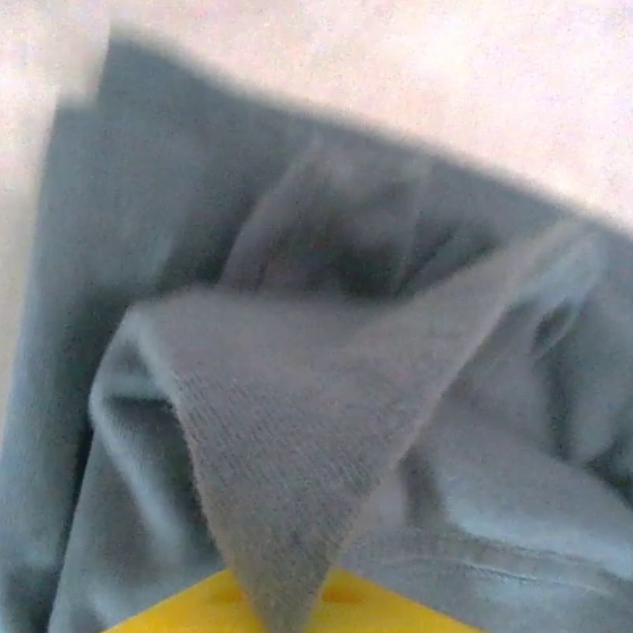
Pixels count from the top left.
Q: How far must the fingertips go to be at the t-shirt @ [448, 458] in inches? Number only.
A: 3
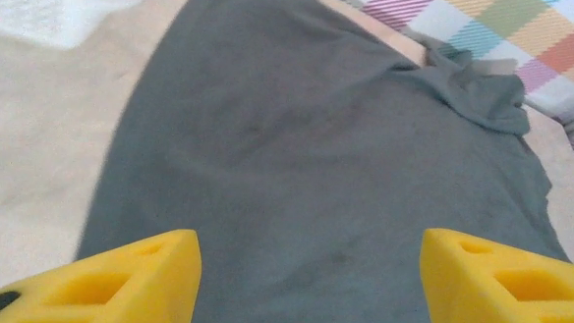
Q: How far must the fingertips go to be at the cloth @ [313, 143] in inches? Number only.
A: 12
